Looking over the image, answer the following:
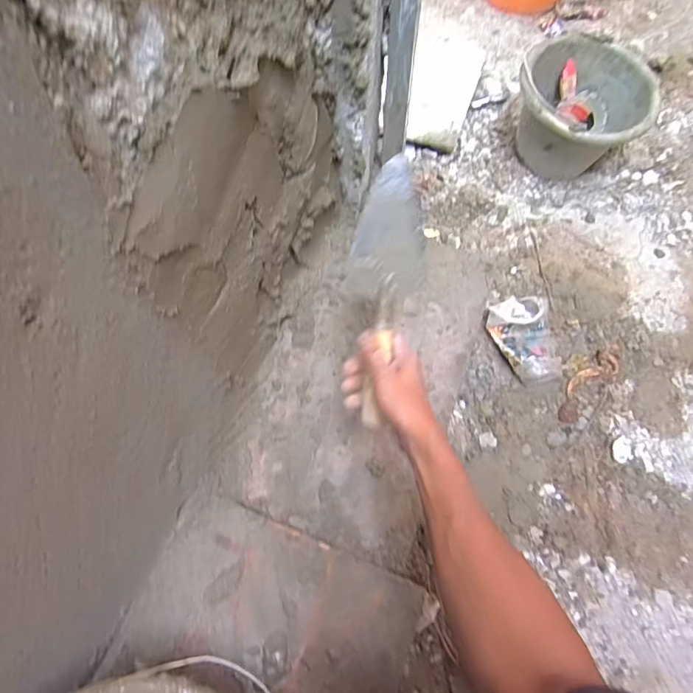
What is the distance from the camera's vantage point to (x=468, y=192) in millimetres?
893

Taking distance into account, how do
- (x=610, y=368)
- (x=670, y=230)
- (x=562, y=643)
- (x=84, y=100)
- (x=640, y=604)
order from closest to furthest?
(x=84, y=100)
(x=562, y=643)
(x=640, y=604)
(x=610, y=368)
(x=670, y=230)

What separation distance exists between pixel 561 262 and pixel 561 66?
0.39m

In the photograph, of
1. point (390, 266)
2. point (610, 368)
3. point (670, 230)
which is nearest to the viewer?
point (390, 266)

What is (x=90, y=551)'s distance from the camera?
0.46 metres

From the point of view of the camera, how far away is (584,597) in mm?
658

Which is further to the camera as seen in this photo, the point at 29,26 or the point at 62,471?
the point at 62,471

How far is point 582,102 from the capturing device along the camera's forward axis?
0.86 metres

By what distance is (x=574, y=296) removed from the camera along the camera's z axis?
0.81 m

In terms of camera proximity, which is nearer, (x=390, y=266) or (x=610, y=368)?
(x=390, y=266)

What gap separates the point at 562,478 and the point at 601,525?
0.08m

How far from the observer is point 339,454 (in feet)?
2.26

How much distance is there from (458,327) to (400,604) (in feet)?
1.33

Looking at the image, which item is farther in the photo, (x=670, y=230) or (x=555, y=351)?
(x=670, y=230)

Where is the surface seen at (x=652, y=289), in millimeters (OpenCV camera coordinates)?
(521, -98, 807)

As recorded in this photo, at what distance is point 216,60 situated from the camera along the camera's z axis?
415 mm

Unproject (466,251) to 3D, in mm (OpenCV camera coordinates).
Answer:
(215, -170, 848)

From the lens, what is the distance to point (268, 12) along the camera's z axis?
0.46 metres

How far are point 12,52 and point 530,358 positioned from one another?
2.315 feet

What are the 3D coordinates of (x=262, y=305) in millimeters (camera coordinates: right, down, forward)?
(-122, -60, 690)

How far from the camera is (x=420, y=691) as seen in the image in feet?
2.02

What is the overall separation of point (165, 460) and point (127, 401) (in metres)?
0.14

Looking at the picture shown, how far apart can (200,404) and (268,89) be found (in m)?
0.37
